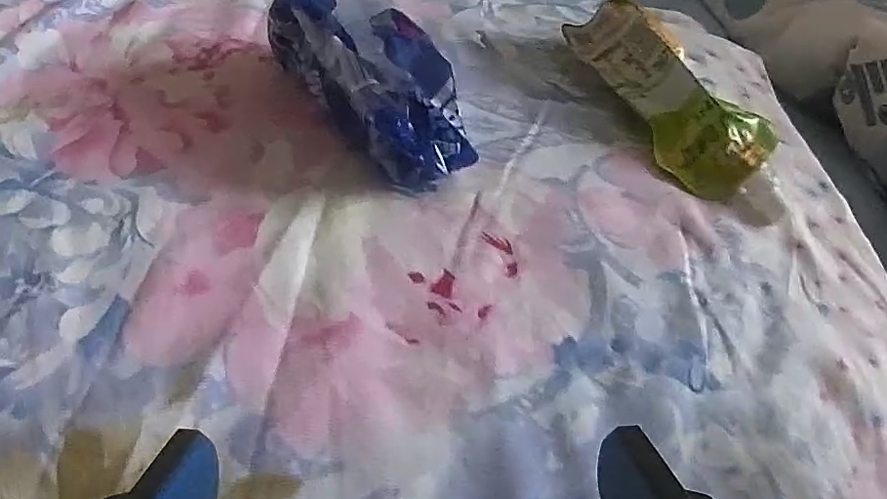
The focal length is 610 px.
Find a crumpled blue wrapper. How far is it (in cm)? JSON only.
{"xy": [368, 89], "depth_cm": 20.7}
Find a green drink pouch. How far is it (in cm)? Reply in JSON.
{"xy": [674, 95], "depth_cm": 26.4}
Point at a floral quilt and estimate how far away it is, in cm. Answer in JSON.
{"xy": [257, 337], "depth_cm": 17.9}
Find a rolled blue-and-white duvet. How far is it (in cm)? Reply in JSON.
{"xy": [869, 6], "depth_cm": 39.5}
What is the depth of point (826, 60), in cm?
42.1
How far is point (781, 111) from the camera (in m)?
0.33
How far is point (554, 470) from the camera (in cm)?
16.6
